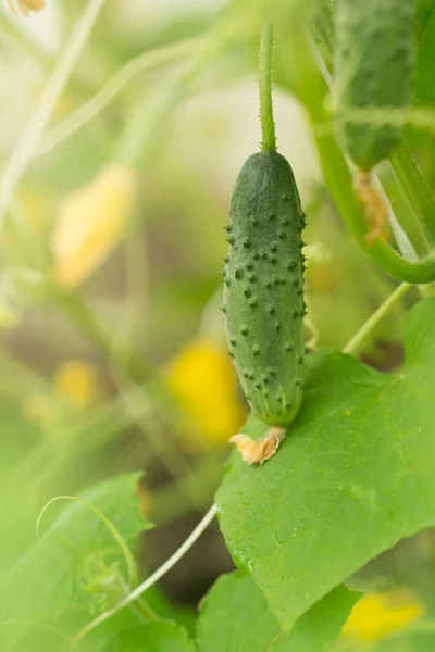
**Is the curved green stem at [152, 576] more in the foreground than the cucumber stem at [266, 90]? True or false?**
False

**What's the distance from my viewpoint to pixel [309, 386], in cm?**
The camera is separated from pixel [309, 386] by 41.8 cm.

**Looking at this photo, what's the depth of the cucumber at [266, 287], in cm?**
The range from the camera to the cucumber at [266, 287] is 38.6 cm.

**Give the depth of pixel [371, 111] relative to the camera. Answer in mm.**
Measured from the camera, pixel [371, 111] is 327 mm away.

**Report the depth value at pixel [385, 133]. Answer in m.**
Measured from the camera, pixel [385, 133] is 0.327 m away.

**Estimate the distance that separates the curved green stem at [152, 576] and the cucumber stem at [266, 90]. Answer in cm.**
A string stretched from the curved green stem at [152, 576] to the cucumber stem at [266, 90] would measure 17.9 cm.

